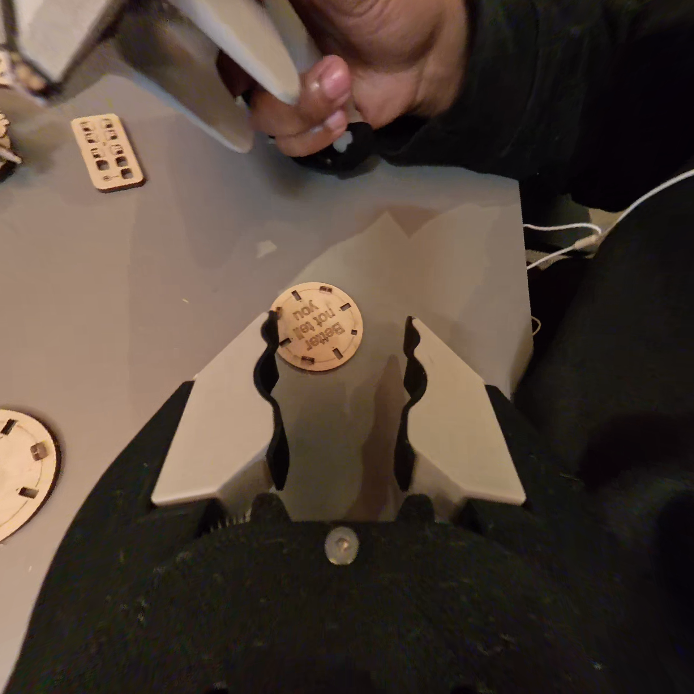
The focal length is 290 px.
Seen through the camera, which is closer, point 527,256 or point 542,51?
point 542,51

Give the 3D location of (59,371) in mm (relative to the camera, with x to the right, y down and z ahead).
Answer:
(-132, 11, 133)

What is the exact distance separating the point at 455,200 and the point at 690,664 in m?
0.254

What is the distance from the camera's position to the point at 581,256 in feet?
0.755

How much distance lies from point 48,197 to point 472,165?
267 mm

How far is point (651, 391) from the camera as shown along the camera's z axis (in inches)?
5.13

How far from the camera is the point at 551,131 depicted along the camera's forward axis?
20.0 cm

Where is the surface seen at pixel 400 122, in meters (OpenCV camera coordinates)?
(0.036, -0.151, 0.196)

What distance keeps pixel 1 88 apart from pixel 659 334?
37.8cm

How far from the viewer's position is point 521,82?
171 millimetres

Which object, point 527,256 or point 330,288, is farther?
point 527,256

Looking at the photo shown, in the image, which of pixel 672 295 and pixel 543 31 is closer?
pixel 672 295

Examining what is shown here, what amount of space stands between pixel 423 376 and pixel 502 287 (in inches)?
5.56

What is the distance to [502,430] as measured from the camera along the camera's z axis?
0.076m

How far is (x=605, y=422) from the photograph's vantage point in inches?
5.35

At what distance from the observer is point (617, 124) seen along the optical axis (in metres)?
0.206

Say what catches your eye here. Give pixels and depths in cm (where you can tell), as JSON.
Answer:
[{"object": "white cable", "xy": [586, 241]}, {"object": "larger disc", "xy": [22, 473], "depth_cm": 11.7}, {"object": "grey bench", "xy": [188, 262], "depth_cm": 16.1}, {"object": "slotted wooden strip", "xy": [107, 152], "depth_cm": 16.8}, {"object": "small wooden disc", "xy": [319, 326], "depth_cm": 16.4}]

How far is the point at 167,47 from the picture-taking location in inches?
3.78
